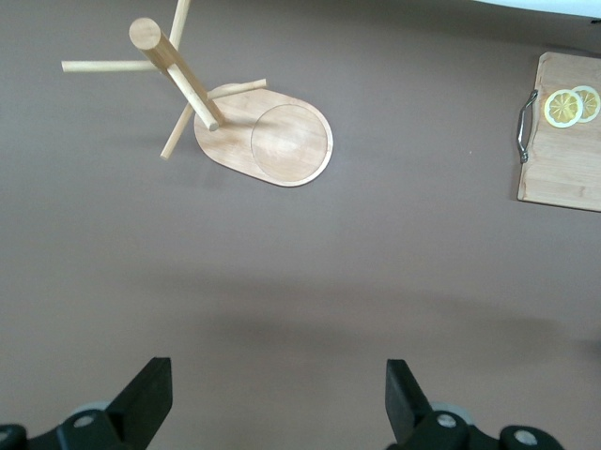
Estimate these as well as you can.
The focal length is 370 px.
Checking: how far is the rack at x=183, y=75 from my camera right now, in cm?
31.9

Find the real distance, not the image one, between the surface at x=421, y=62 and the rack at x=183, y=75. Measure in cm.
40.9

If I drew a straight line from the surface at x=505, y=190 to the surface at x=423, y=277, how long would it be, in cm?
19.6

